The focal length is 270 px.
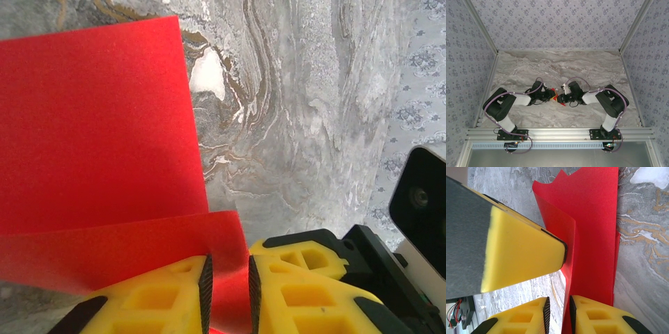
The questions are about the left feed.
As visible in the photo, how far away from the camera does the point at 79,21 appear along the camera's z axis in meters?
0.065

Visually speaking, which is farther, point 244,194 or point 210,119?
point 244,194

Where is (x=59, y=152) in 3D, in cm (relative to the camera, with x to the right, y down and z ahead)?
(-4.0, -0.4, 6.5)

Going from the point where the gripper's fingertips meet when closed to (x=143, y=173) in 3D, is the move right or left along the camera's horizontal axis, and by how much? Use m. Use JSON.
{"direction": "left", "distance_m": 0.027}

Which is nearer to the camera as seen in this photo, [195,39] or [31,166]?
[31,166]

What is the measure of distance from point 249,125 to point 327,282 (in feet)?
0.278

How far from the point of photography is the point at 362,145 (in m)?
0.388

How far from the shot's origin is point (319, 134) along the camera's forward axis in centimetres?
22.5

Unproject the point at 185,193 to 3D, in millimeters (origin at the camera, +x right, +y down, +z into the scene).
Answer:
(-15, 10, 100)

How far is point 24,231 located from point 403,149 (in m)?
0.678

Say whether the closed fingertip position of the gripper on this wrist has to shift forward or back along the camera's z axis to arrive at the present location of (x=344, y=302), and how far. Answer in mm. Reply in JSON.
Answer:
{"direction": "back", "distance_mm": 32}

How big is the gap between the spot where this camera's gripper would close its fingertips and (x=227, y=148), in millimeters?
54

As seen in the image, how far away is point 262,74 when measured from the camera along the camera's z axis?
13.5cm

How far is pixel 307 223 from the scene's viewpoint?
0.832ft

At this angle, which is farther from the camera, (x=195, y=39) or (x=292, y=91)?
(x=292, y=91)

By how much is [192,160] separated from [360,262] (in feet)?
0.323

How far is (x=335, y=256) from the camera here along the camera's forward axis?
13.0 centimetres

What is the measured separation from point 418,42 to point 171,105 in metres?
0.685

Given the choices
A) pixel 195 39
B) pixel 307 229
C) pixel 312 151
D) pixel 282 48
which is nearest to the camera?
pixel 195 39

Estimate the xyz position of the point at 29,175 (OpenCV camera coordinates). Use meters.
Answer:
(-0.045, 0.002, 0.062)

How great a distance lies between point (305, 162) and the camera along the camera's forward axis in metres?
0.211

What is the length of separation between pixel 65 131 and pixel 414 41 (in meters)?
0.717

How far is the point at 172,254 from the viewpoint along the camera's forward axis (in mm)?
76

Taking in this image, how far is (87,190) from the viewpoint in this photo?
72 millimetres

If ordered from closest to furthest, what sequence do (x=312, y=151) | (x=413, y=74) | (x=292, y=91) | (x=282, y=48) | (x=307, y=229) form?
(x=282, y=48) → (x=292, y=91) → (x=312, y=151) → (x=307, y=229) → (x=413, y=74)

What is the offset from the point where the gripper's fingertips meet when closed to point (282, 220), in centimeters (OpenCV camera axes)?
(3.9, 0.4, 10.7)

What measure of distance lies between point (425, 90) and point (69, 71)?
2.252 ft
